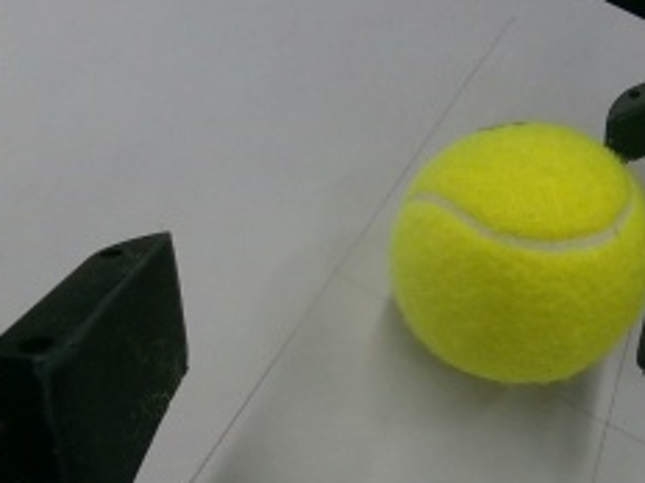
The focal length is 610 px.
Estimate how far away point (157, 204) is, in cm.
18.0
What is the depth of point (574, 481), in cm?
16.6
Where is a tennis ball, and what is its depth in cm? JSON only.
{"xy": [524, 231], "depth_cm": 12.8}
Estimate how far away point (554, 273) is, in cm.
12.8
